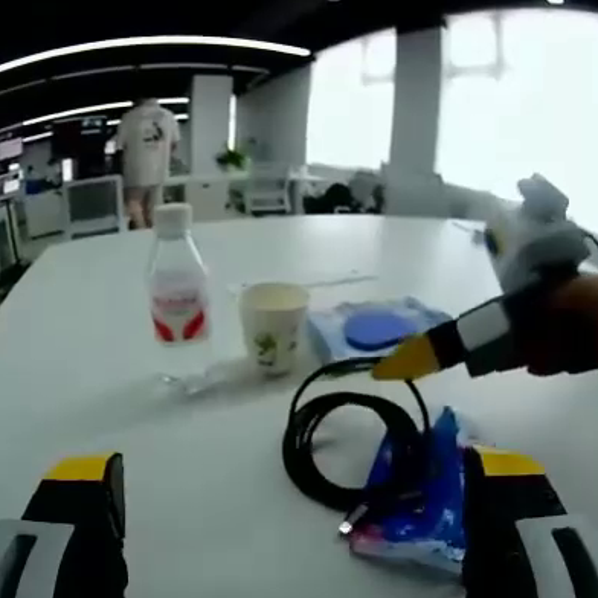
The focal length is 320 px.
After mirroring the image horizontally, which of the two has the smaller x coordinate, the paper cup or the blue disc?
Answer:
the blue disc
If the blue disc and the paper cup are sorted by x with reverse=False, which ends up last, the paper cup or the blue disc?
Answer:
the blue disc
